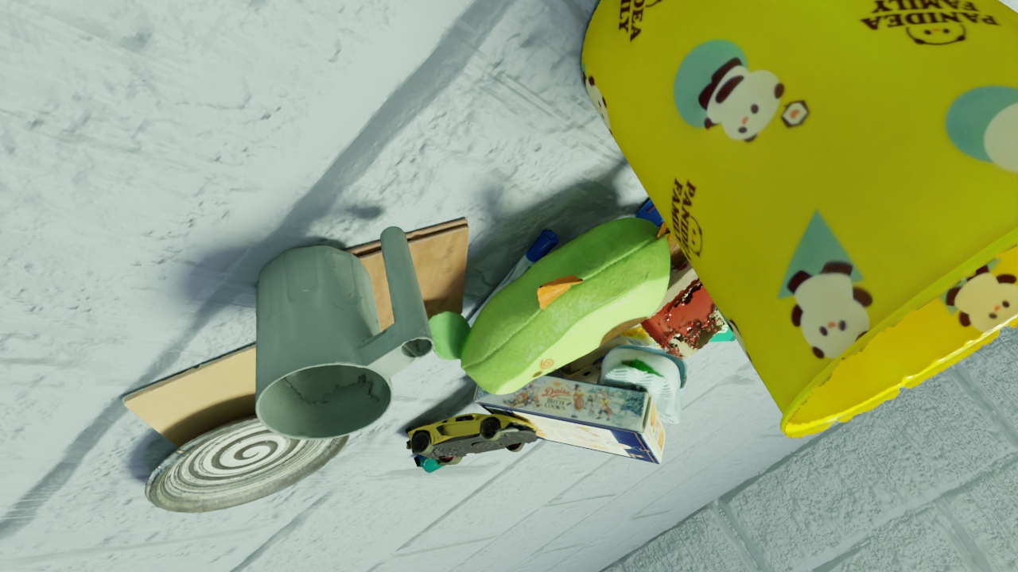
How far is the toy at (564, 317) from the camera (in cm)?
59.7
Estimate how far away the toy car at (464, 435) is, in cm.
80.8
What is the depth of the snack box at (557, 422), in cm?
81.3
